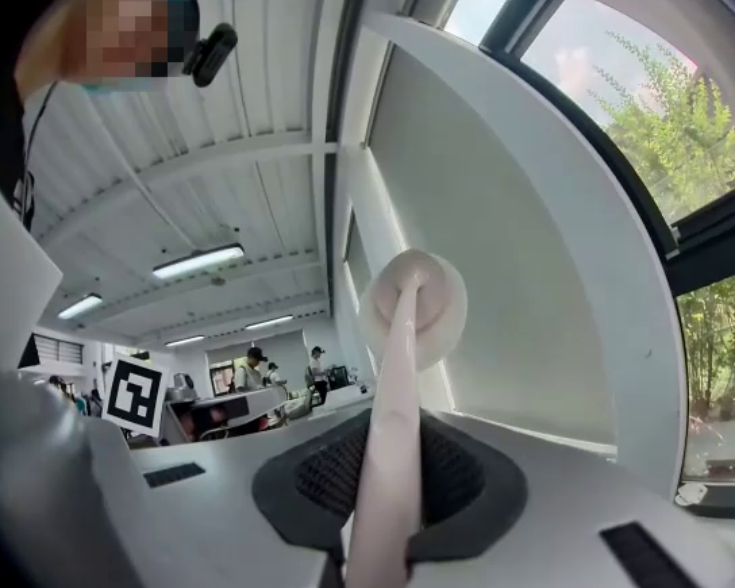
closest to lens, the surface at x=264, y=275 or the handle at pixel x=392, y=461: handle at pixel x=392, y=461
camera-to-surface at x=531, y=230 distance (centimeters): 41
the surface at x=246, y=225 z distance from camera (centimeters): 248
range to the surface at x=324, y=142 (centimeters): 150
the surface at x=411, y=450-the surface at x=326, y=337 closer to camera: surface at x=411, y=450
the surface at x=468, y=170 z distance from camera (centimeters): 57
